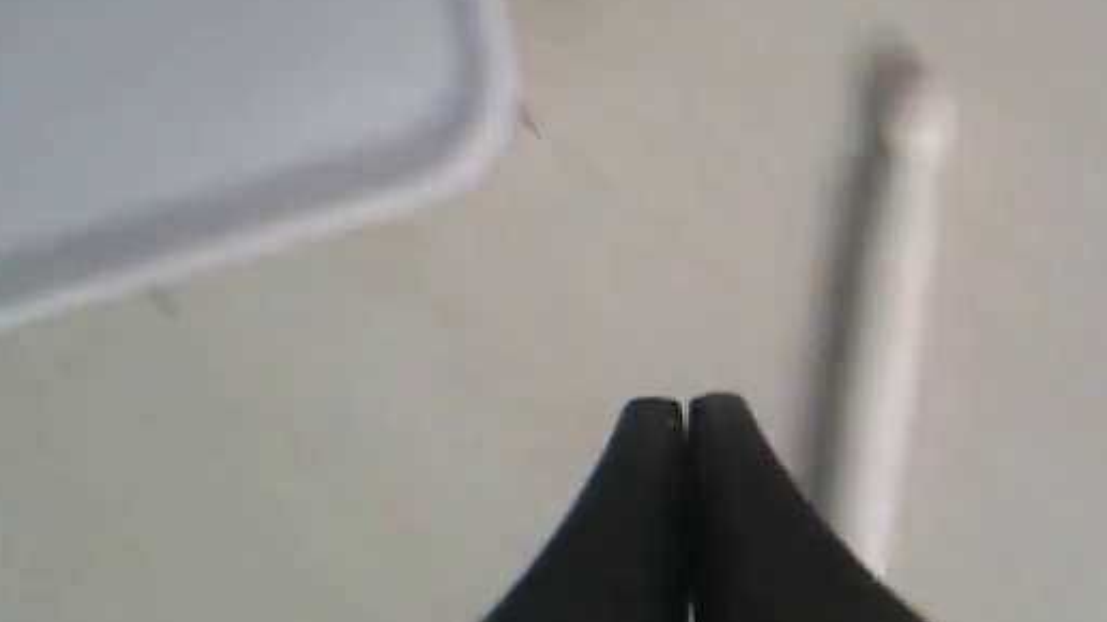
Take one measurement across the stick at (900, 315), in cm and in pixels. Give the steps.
Real span: about 1.5 cm
Edge pixels: (855, 310), (926, 319)
Span in pixels = sqrt((926 - 855)^2 + (319 - 310)^2) = 72 px
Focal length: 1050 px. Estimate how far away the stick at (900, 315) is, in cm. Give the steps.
Depth = focal length * real span / span in pixels = 1050 * 1.5 / 72 = 21.9 cm
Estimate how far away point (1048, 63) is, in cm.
22.8
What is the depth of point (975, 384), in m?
0.228
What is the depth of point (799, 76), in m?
0.238
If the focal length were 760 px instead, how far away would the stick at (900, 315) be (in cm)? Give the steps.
Depth = focal length * real span / span in pixels = 760 * 1.5 / 72 = 15.8 cm
